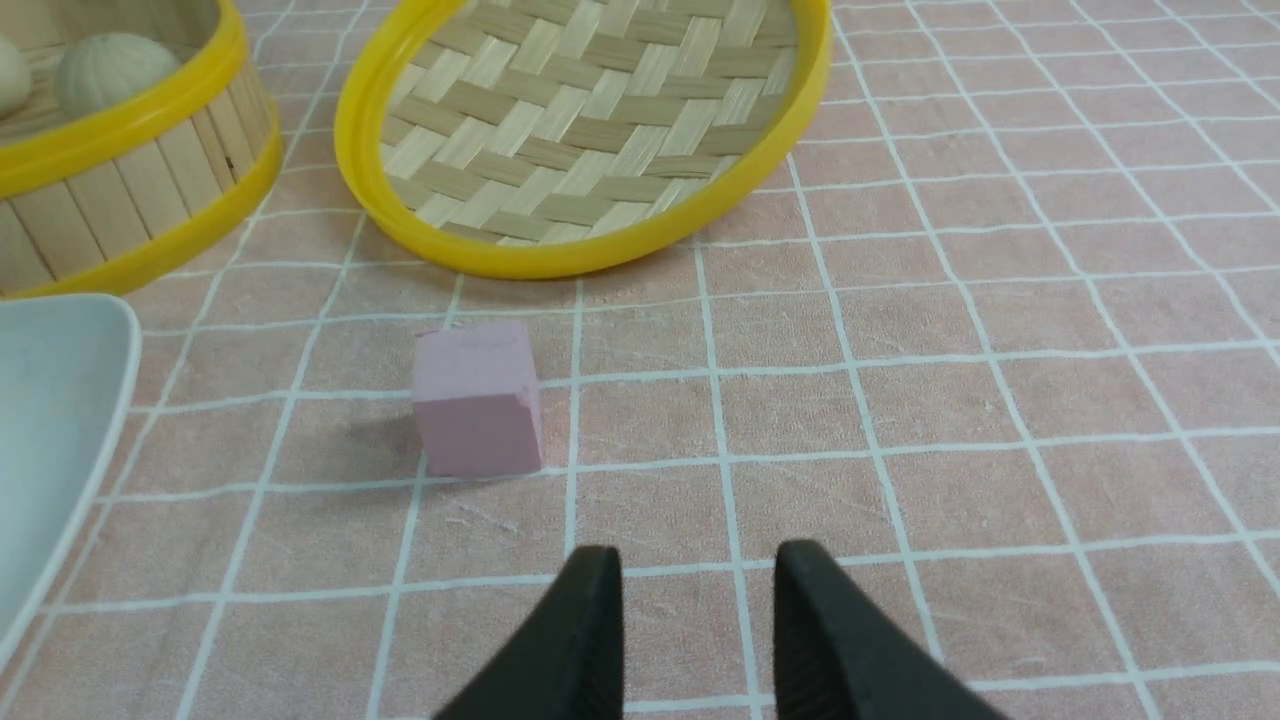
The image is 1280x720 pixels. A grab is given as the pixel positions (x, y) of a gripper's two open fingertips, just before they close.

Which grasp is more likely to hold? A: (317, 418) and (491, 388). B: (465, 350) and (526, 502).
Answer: B

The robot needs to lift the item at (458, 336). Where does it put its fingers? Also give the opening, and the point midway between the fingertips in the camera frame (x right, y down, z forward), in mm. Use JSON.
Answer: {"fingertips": [[396, 432], [574, 411]], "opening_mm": 57, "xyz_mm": [-56, 14, 292]}

